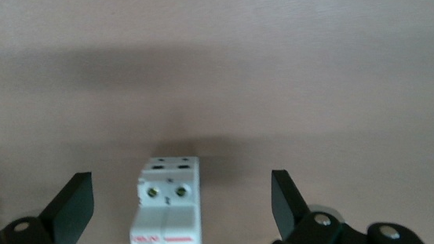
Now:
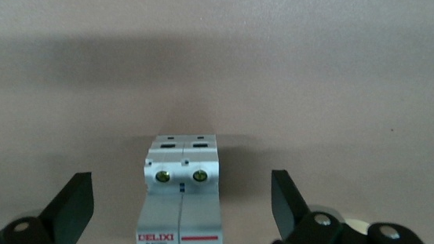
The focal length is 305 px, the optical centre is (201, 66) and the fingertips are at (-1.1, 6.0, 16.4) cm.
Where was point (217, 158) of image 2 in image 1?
[196, 176]
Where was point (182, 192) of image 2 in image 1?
[167, 204]
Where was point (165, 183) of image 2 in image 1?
[154, 197]
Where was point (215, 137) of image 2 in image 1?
[196, 158]
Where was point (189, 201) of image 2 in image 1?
[172, 211]
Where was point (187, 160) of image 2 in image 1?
[172, 179]
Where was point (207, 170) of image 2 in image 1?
[187, 187]
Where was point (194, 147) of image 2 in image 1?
[178, 168]
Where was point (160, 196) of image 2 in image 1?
[150, 207]
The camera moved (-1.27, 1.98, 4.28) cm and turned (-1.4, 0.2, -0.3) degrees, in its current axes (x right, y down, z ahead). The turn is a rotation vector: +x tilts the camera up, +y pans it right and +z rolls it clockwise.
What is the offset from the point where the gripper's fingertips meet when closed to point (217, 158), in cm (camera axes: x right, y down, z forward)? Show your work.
In image 1: (196, 176)
Lens distortion: small
With the camera's turn undone = (196, 176) rotated by (1.4, -0.2, 0.3) degrees = (194, 168)
Disparity in x = 194 - 217 = -23 px
Pixels from centre = 194 - 201 = -7 px
Depth = (focal length * move right - pixels from centre * move ahead) / disparity = (305 * (-1.27) - (-7) * 4.28) / (-23) = (-387.35 - (-29.96)) / (-23) = -357.39 / (-23) = 15.5 cm
Right of the camera = (x - centre x) * depth / focal length = (217 - 201) * 15.5 / 305 = 0.8 cm
Down from the camera = (y - centre y) * depth / focal length = (158 - 66) * 15.5 / 305 = 4.7 cm
Offset = (right, down, depth) - fingertips = (0.8, 4.7, 15.5) - (-1.1, 6.0, 16.4) = (1.9, -1.3, -0.9) cm
Between the fingers? maybe
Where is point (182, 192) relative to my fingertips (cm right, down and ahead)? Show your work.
In image 1: (167, 204)
Lens distortion: small
With the camera's turn undone = (167, 204) rotated by (1.4, -0.2, 0.3) degrees = (166, 195)
Disparity in x = 166 - 182 = -16 px
Pixels from centre = 166 - 201 = -35 px
Depth = (focal length * move right - pixels from centre * move ahead) / disparity = (305 * (-1.27) - (-35) * 4.28) / (-16) = (-387.35 - (-149.8)) / (-16) = -237.55 / (-16) = 14.8 cm
Right of the camera = (x - centre x) * depth / focal length = (182 - 201) * 14.8 / 305 = -0.9 cm
Down from the camera = (y - centre y) * depth / focal length = (192 - 66) * 14.8 / 305 = 6.1 cm
Offset = (right, down, depth) - fingertips = (-0.9, 6.1, 14.8) - (-1.1, 6.0, 16.4) = (0.2, 0.1, -1.6) cm
Between the fingers? yes
